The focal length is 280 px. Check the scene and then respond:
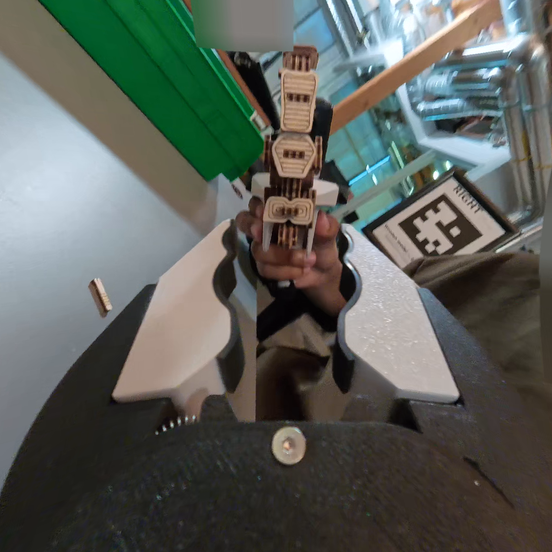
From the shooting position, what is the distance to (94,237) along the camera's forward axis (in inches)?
7.15

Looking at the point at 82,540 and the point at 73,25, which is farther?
the point at 73,25

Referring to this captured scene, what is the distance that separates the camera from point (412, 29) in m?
2.906

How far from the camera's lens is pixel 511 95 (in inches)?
78.46

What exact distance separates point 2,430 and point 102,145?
0.213 metres

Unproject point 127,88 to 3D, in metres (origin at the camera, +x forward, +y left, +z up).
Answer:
(0.316, 0.167, 0.216)

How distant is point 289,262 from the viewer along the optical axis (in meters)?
0.263

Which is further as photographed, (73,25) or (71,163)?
(73,25)

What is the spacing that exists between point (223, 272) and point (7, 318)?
0.094 m

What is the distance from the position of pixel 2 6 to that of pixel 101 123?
99 millimetres

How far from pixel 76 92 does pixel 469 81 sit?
126.08 inches

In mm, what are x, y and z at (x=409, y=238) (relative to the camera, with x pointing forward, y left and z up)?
(748, -371, 109)

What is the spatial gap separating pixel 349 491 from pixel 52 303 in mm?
151

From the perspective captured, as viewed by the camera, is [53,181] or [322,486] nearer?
[322,486]

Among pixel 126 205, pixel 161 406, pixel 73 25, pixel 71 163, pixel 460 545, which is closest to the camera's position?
pixel 460 545

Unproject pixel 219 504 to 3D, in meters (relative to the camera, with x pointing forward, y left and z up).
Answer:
(0.047, 0.008, -0.034)

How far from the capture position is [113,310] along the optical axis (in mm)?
168

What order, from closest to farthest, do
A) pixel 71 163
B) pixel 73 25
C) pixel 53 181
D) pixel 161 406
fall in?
pixel 161 406 < pixel 53 181 < pixel 71 163 < pixel 73 25

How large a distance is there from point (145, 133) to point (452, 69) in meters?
3.274

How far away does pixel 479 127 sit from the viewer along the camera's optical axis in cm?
305.9

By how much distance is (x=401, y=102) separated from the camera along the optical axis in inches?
141.78

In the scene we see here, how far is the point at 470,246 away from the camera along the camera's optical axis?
0.696 metres

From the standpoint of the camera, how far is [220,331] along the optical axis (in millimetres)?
79
